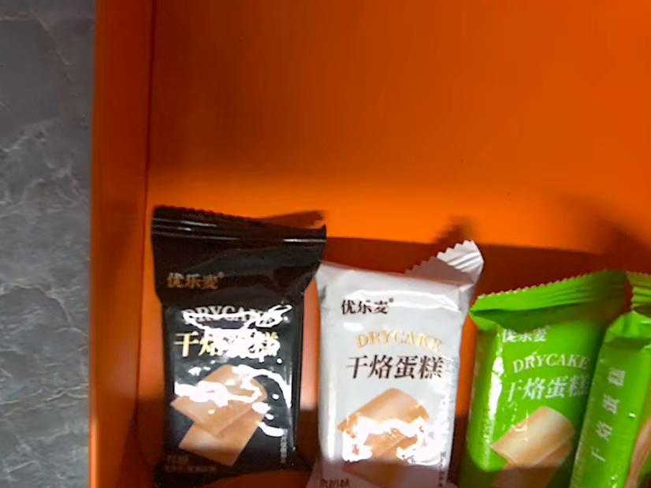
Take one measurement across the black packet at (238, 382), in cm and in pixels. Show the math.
Physical size ≈ 7.8 cm
Opposite edges: (238, 217), (238, 474)
Size in the image = 474 − 217 = 257 px
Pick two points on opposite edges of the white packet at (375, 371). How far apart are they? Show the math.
Physical size ≈ 4.5 cm
Opposite edges: (319, 367), (458, 378)
Size in the image = √((458 − 319)² + (378 − 367)²) = 139 px
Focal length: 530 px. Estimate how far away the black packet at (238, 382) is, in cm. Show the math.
Depth = focal length × physical size ÷ size in the image = 530 × 7.8 ÷ 257 = 16.1 cm
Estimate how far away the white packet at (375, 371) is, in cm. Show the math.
Depth = focal length × physical size ÷ size in the image = 530 × 4.5 ÷ 139 = 17.2 cm
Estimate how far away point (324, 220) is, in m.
0.172
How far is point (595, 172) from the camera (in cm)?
17.6
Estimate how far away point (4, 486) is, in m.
0.187
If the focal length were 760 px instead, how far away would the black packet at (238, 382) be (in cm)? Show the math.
Depth = focal length × physical size ÷ size in the image = 760 × 7.8 ÷ 257 = 23.1 cm
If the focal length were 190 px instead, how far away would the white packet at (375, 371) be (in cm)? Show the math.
Depth = focal length × physical size ÷ size in the image = 190 × 4.5 ÷ 139 = 6.2 cm
